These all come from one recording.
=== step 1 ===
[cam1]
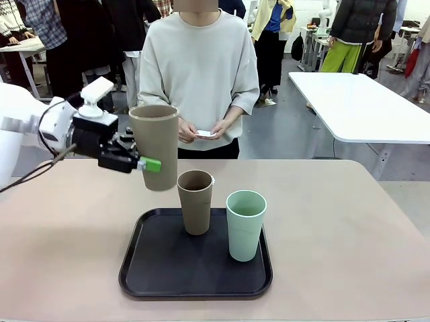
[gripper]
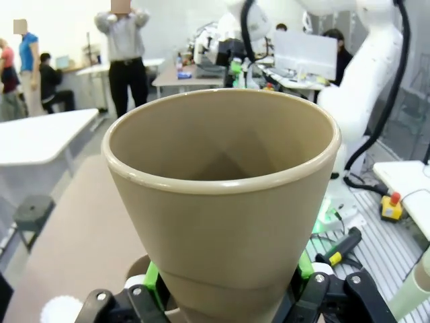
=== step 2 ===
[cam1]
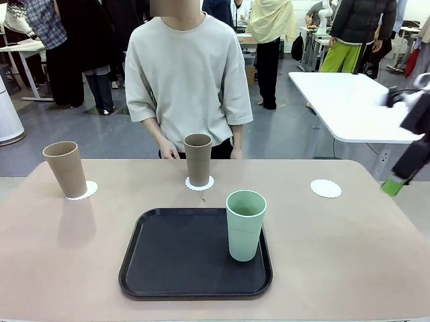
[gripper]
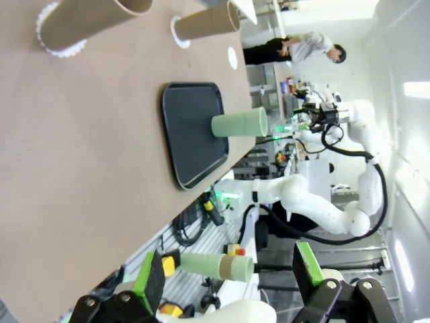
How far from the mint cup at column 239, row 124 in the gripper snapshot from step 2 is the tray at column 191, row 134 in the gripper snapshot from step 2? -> ~14.8 cm.
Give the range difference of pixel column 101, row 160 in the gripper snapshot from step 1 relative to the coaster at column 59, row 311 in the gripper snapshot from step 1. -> ~44.4 cm.
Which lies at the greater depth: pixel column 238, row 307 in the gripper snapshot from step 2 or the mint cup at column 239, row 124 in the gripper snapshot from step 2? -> The mint cup at column 239, row 124 in the gripper snapshot from step 2.
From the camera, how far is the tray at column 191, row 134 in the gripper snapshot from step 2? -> ~64.5 cm.
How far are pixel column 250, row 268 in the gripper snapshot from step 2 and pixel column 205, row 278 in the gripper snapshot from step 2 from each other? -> ~28.8 cm.
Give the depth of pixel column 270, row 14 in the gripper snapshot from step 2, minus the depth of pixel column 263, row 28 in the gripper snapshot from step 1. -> 275.8 cm.
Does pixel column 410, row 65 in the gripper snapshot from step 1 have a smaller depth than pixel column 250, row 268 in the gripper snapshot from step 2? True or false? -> False.
